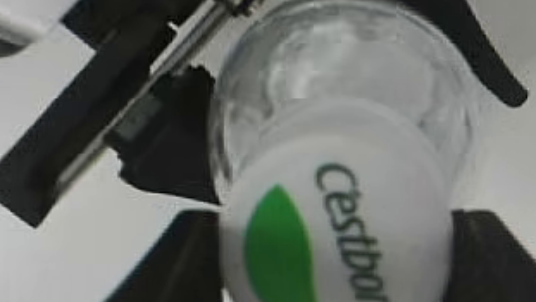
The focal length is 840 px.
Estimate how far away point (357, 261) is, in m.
0.104
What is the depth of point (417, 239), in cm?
10.4
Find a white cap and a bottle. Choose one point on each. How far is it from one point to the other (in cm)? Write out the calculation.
White cap: pixel (335, 225), depth ≈ 10.3 cm
Bottle: pixel (347, 104), depth ≈ 11.4 cm
Difference in the image plane ≈ 1.5 cm
Depth difference = 11.4 − 10.3 = 1.1 cm
Distance = √(difference in the image plane² + depth difference²) = √(1.5² + 1.1²) = 1.9 cm
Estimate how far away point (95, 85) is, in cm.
20.2
